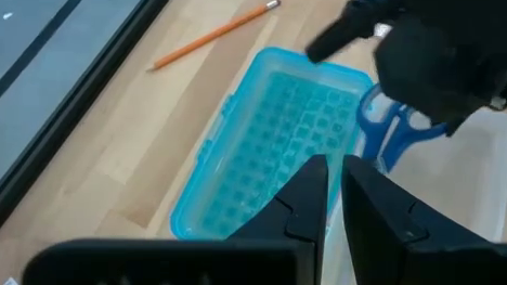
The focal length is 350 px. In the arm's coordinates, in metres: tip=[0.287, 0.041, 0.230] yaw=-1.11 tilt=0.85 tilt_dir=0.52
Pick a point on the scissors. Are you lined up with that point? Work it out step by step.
Scissors: pixel (405, 135)
Going straight down, the gripper lands at: (332, 260)
Error right in the picture ≈ 0.060 m
Error up in the picture ≈ 0.081 m
Picture right, in the arm's axes = (cos(yaw), sin(yaw)) = (cos(-1.11), sin(-1.11)) = (0.445, -0.896)
Picture up, in the arm's axes = (-sin(yaw), cos(yaw)) = (0.896, 0.445)
Move = error right × picture right + error up × picture up = 0.060 × (0.445, -0.896) + 0.081 × (0.896, 0.445) = (0.099, -0.018) m
New position = tip + move = (0.287, 0.041) + (0.099, -0.018) = (0.386, 0.023) m
Length of the move = √(0.099² + (-0.018)²) = 0.101 m
Lined up (within 0.02 m)? 0.101 ≥ 0.02, so no
